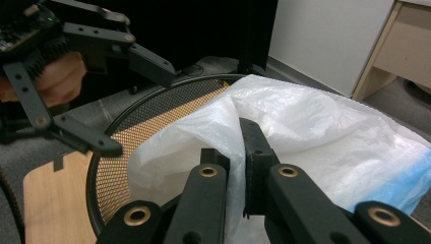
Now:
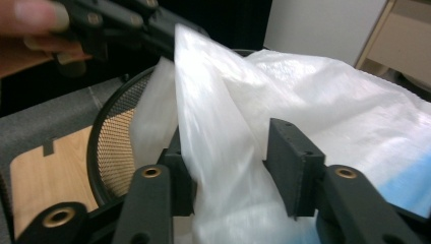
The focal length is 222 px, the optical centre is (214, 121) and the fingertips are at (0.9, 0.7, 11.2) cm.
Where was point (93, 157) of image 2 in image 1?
[92, 184]
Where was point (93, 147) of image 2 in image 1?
[92, 175]
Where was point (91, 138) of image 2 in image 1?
[91, 166]
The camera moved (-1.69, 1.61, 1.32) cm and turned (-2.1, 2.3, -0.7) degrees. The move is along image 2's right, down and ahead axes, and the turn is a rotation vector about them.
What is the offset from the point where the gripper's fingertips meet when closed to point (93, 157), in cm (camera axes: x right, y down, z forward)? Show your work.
Same point in image 1: (92, 184)
Lens distortion: small, but the parallax is too slight for a reliable depth
Depth by eye ≈ 15.5 cm
Right of the camera ≈ -8.6 cm
Down from the camera ≈ 2.5 cm
Offset = (right, down, depth) - fingertips = (-8.6, 2.5, 15.5) - (0.9, 0.7, 11.2) = (-9.5, 1.8, 4.3) cm
Between the fingers? no
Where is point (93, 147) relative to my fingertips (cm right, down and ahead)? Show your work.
Same point in image 1: (92, 175)
Lens distortion: small
Corrected for the turn = (92, 175) rotated by (2.1, -2.3, 0.7) degrees = (81, 166)
Shift in y = 166 - 147 = 19 px
Pixels from centre = 166 - 121 = 45 px
Depth = (focal length · move down - pixels from centre · move ahead) / shift = (222 · 1.61 - 45 · 1.32) / 19 = (357.42 - 59.4) / 19 = 298.02 / 19 = 15.7 cm
Right of the camera ≈ -8.7 cm
Down from the camera ≈ 1.9 cm
Offset = (right, down, depth) - fingertips = (-8.7, 1.9, 15.7) - (0.9, 0.7, 11.2) = (-9.6, 1.2, 4.5) cm
Between the fingers? no
